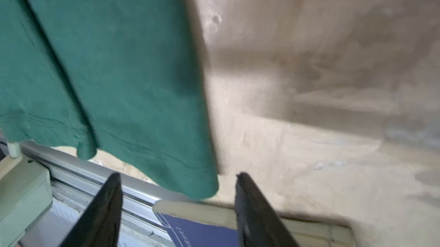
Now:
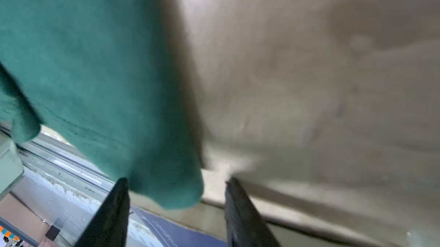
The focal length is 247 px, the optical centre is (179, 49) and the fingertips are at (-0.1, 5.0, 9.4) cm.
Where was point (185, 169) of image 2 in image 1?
[208, 168]
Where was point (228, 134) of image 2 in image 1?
[234, 145]
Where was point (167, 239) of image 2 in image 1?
[184, 243]
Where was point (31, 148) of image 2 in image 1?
[65, 177]
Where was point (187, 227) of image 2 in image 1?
[206, 224]
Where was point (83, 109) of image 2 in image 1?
[139, 132]
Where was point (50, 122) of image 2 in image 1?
[106, 145]
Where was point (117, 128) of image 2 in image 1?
[164, 143]
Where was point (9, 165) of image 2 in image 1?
[44, 194]
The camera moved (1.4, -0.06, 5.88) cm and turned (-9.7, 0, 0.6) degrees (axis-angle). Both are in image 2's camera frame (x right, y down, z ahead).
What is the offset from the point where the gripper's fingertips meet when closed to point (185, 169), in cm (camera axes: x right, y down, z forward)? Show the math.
Same point in image 1: (208, 168)
Lens distortion: small
With the camera's turn undone = (208, 168) rotated by (9.7, 0, -0.6) degrees = (207, 120)
Parallax in y = 120 − 169 = -49 px
Pixels from centre = 120 − 49 = 71 px
Depth = (focal length × move down − pixels from centre × move ahead) / parallax = (247 × (-0.06) − 71 × 5.88) / (-49) = (-14.82 − 417.48) / (-49) = -432.3 / (-49) = 8.8 cm
Right of the camera ≈ 0.2 cm
Down from the camera ≈ 4.0 cm
From the fingertips = (right, down, depth) − fingertips = (0.2, 4.0, 8.8) − (-0.1, 5.0, 9.4) = (0.3, -1.0, -0.6) cm
Would the fingertips close on that exact spot? maybe
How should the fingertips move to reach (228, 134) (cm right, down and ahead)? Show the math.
Same point in image 1: (234, 145)
Lens distortion: small, but non-square pixels can throw off triangulation
Estimated depth ≈ 7.8 cm
Right of the camera = (x − centre x) × depth / focal length = (228 − 179) × 7.8 / 247 = 1.5 cm
Down from the camera = (y − centre y) × depth / focal length = (134 − 49) × 7.8 / 247 = 2.7 cm
From the fingertips = (right, down, depth) − fingertips = (1.5, 2.7, 7.8) − (-0.1, 5.0, 9.4) = (1.6, -2.3, -1.6) cm
Would the fingertips close on that exact spot? no
